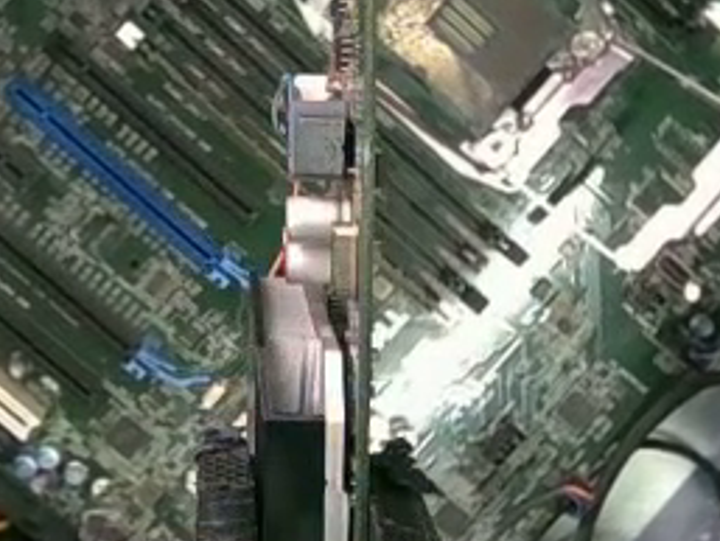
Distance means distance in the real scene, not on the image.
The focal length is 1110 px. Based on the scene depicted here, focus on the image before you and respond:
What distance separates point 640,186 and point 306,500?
277 mm

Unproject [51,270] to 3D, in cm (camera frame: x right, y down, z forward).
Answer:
(-10.2, 0.0, 36.1)

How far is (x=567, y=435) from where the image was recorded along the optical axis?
40.3 centimetres

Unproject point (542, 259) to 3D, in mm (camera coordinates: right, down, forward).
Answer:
(62, -5, 390)

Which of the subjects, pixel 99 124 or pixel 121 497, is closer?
pixel 99 124

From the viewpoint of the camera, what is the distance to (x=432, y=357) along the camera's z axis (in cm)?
39.1

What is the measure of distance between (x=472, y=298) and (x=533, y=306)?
0.080ft

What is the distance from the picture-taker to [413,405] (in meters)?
0.393

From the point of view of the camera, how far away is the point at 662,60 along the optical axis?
382 millimetres

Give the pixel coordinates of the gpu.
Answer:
(329,194)

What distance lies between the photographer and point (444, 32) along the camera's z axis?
0.371 m

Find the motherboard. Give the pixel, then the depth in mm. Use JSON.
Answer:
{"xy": [203, 110], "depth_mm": 365}

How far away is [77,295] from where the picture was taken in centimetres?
36.3

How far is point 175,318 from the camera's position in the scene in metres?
0.377

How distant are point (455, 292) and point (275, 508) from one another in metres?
0.252

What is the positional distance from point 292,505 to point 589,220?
0.268 m

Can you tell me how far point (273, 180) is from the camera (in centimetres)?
37.2
